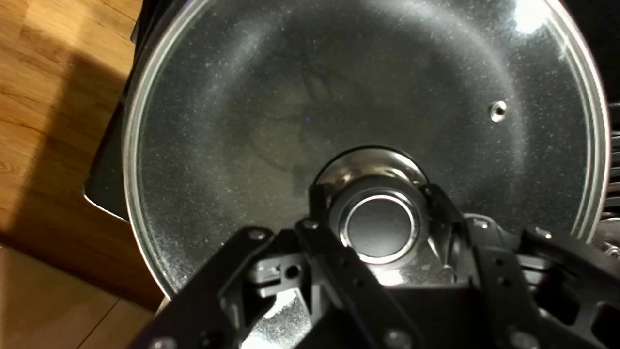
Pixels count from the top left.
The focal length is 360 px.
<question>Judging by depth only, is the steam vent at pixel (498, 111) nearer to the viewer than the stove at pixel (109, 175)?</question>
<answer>yes</answer>
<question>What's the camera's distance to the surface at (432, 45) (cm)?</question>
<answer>22.0 cm</answer>
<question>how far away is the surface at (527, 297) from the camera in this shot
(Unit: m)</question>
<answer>0.083 m</answer>
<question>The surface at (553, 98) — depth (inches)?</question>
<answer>8.2 in</answer>
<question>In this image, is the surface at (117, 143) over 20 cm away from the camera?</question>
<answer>yes</answer>
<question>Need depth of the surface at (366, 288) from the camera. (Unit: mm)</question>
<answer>86 mm</answer>
